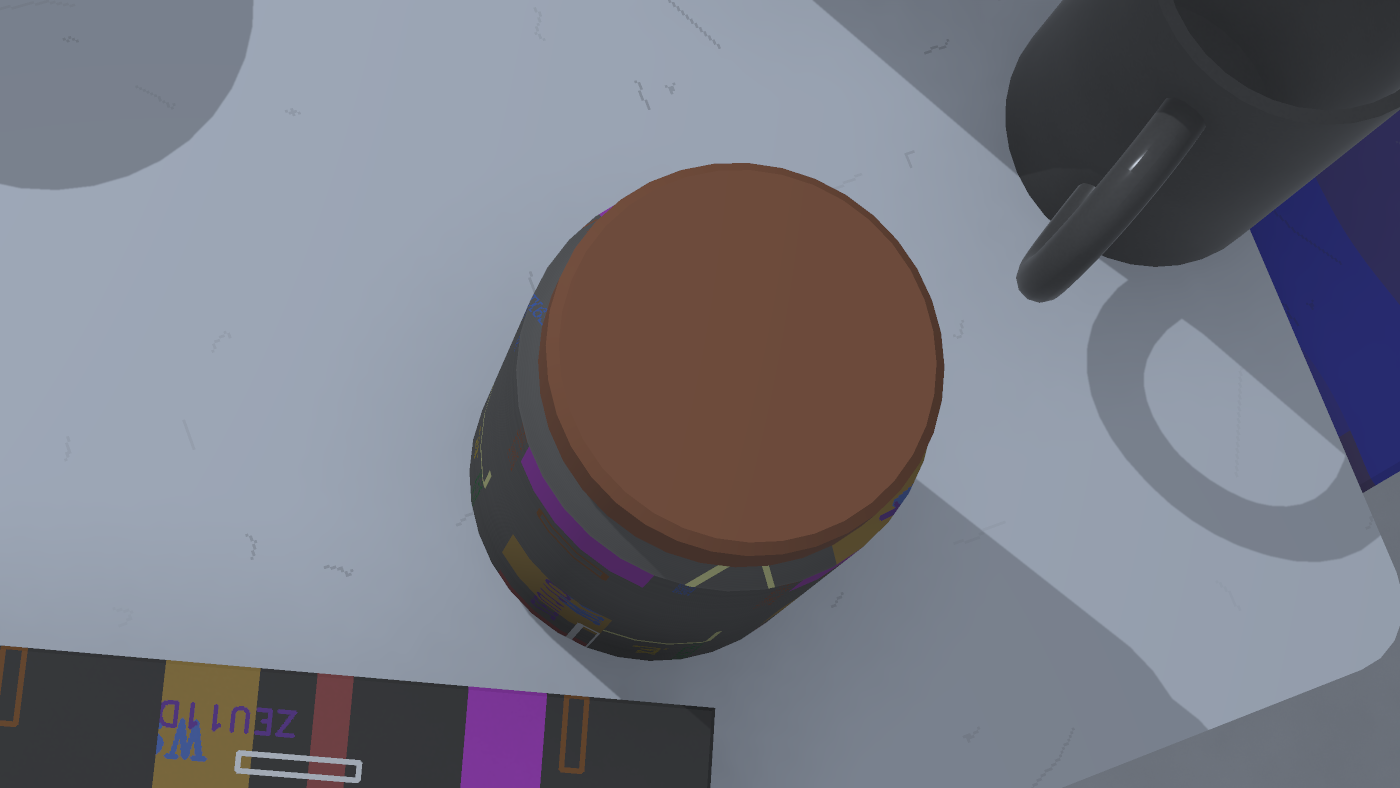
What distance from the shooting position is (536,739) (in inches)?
20.94

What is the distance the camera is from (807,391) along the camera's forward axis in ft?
1.568

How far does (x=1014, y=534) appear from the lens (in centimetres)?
59.8

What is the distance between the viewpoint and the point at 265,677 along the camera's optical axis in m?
0.525

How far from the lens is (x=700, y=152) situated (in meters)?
0.606

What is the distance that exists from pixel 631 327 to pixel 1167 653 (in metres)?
0.181

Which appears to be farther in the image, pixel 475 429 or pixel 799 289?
pixel 475 429

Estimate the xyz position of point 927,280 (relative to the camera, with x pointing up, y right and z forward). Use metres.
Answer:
(0.025, 0.051, 0.608)

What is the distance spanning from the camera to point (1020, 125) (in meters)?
0.610

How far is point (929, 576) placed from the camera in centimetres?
59.2

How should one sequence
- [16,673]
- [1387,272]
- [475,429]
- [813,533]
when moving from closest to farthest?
[813,533], [16,673], [475,429], [1387,272]

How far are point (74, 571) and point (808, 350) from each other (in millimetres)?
173

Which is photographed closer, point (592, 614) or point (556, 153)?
point (592, 614)

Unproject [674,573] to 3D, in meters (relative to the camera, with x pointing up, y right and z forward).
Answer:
(-0.032, -0.005, 0.485)

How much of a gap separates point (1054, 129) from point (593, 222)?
0.136m

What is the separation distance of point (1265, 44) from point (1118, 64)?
8.5cm

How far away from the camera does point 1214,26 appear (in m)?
0.631

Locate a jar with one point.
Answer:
[705, 410]
